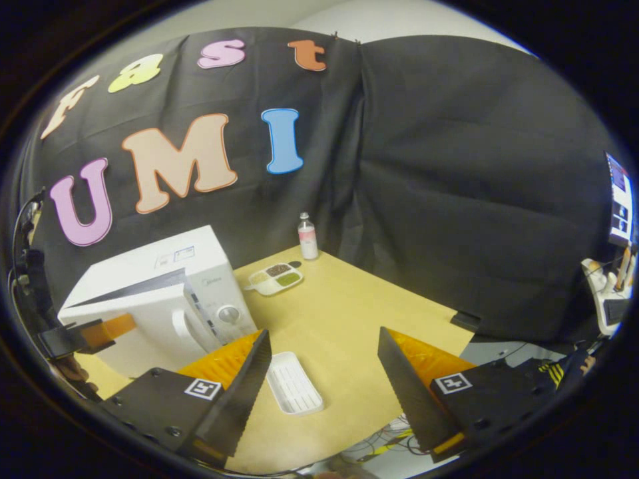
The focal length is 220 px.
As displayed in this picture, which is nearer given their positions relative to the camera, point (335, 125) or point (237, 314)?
point (237, 314)

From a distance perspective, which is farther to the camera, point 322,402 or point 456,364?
point 322,402

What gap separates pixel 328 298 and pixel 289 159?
1.930 ft

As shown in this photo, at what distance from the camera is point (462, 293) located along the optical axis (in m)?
0.80

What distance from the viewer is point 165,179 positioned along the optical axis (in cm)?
51.4

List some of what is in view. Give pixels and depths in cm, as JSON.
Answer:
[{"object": "white tray", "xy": [293, 384], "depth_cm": 29.4}]

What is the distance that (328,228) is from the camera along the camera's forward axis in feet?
3.27

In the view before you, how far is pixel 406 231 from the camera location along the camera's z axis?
0.90m

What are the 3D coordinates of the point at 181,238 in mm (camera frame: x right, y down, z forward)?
(-361, -6, 467)

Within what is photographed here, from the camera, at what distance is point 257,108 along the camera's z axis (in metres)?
0.59

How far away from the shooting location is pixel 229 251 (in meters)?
0.75

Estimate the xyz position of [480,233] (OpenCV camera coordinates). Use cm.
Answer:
(64.3, -3.1, 66.4)

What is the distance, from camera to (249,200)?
0.73m

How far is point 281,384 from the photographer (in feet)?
0.96

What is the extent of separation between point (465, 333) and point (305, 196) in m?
0.78

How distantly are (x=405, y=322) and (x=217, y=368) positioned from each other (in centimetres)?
46.7

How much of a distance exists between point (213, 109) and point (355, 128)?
1.999 feet

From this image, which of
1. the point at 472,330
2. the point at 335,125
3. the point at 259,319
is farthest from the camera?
the point at 335,125
